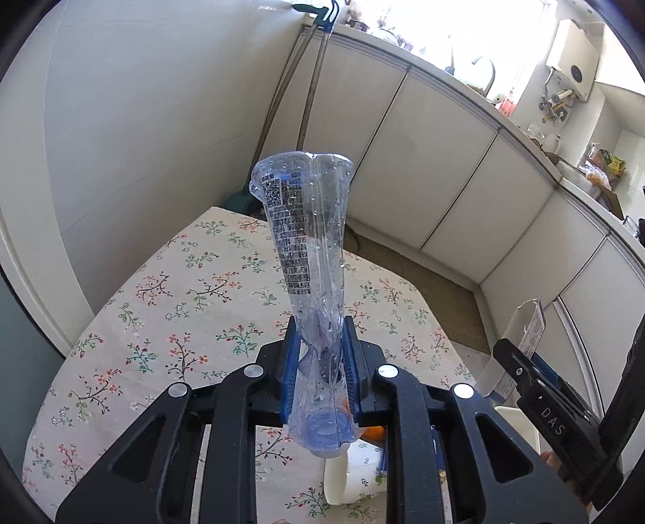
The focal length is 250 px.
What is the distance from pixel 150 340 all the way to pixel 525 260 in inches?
48.03

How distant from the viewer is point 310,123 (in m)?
0.80

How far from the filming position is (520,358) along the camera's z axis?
0.13m

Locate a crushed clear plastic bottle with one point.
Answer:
[308, 241]

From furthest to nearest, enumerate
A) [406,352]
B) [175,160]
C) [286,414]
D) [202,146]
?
1. [202,146]
2. [175,160]
3. [406,352]
4. [286,414]

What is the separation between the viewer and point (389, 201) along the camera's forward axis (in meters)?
0.93

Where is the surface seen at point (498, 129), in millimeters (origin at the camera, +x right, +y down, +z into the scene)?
(647, -495, 648)

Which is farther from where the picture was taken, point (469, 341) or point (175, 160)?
point (469, 341)

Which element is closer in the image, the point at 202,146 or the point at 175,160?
the point at 175,160

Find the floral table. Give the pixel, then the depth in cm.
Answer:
(161, 306), 26.6 cm

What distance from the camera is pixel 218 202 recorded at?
76.7 centimetres

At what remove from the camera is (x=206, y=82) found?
0.39 meters

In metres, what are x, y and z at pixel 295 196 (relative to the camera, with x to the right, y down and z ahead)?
(-0.010, -0.025, 0.089)

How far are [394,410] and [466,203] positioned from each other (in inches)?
39.86

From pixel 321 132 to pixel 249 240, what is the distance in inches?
23.85

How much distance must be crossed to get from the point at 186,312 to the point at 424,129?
34.61 inches

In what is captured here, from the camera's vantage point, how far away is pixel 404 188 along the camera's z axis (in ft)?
2.90

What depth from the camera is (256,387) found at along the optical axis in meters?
0.07

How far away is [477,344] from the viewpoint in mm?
872
